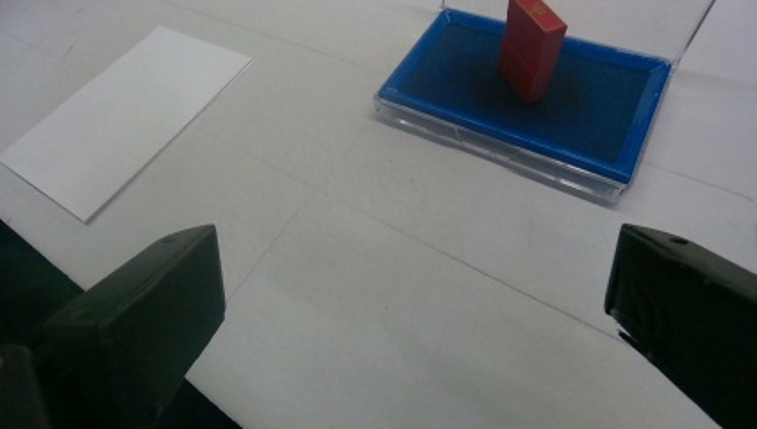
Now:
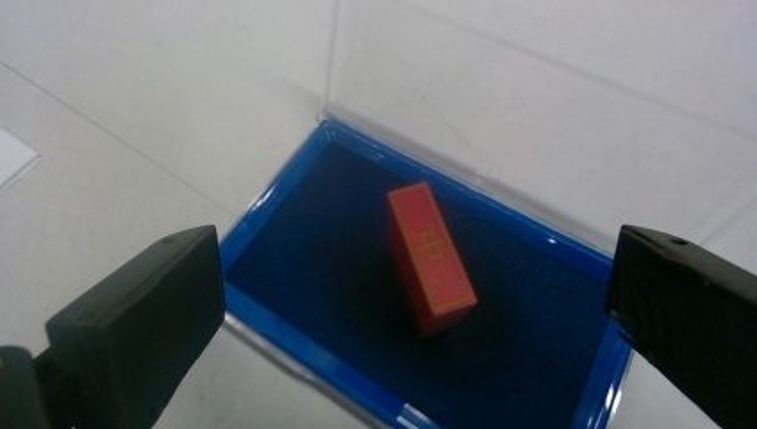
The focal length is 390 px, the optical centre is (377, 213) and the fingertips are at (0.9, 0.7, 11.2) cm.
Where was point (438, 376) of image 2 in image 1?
[538, 119]
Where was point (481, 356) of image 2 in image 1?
[563, 109]
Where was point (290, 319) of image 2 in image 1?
[444, 104]
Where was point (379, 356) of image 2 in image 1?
[500, 114]
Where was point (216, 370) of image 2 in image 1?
[399, 158]
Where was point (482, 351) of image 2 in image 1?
[564, 106]
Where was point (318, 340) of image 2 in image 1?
[462, 111]
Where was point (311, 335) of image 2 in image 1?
[458, 109]
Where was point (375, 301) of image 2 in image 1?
[493, 91]
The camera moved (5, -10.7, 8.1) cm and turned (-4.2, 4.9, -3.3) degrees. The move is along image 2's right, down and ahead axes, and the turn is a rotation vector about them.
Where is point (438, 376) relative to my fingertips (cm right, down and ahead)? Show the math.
In image 1: (538, 119)
Lens distortion: small
Corrected for the turn = (538, 119) rotated by (4.2, -4.9, 3.3) degrees = (509, 100)
Shift in y = 100 - 376 = -276 px
Pixels from centre = 100 - 213 = -113 px
Depth = (focal length * move down - pixels from centre * move ahead) / shift = (390 * (-10.7) - (-113) * 8.1) / (-276) = (-4173 - (-915.3)) / (-276) = -3257.7 / (-276) = 11.8 cm
Right of the camera = (x - centre x) * depth / focal length = (438 - 377) * 11.8 / 390 = 1.8 cm
Down from the camera = (y - centre y) * depth / focal length = (376 - 213) * 11.8 / 390 = 4.9 cm
From the fingertips = (right, down, depth) - fingertips = (1.8, 4.9, 11.8) - (0.9, 0.7, 11.2) = (0.9, 4.2, 0.6) cm
Would the fingertips close on that exact spot? no
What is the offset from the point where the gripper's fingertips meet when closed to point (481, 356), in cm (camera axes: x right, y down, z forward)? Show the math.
In image 1: (563, 109)
Lens distortion: small
Corrected for the turn = (563, 109) rotated by (4.2, -4.9, 3.3) degrees = (533, 92)
Shift in y = 92 - 356 = -264 px
Pixels from centre = 92 - 213 = -121 px
Depth = (focal length * move down - pixels from centre * move ahead) / shift = (390 * (-10.7) - (-121) * 8.1) / (-264) = (-4173 - (-980.1)) / (-264) = -3192.9 / (-264) = 12.1 cm
Right of the camera = (x - centre x) * depth / focal length = (481 - 377) * 12.1 / 390 = 3.2 cm
Down from the camera = (y - centre y) * depth / focal length = (356 - 213) * 12.1 / 390 = 4.4 cm
From the fingertips = (right, down, depth) - fingertips = (3.2, 4.4, 12.1) - (0.9, 0.7, 11.2) = (2.3, 3.7, 0.9) cm
Would the fingertips close on that exact spot? no
